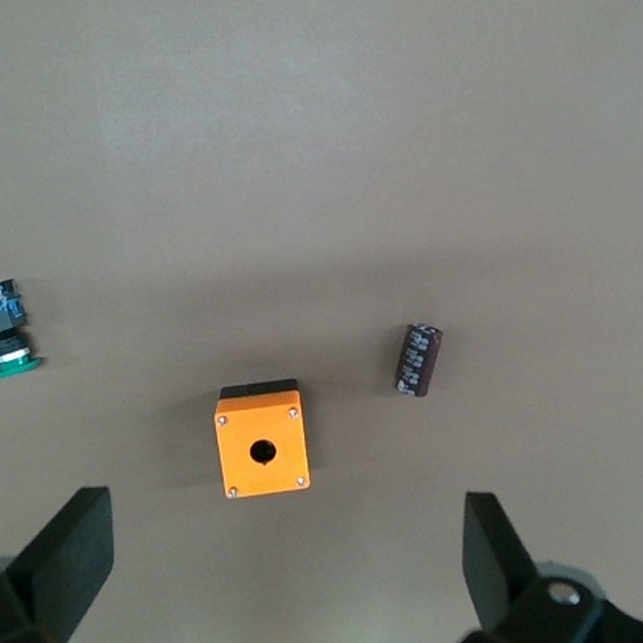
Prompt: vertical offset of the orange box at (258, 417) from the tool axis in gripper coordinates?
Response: 85 millimeters down

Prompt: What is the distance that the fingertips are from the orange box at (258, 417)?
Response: 340 millimeters

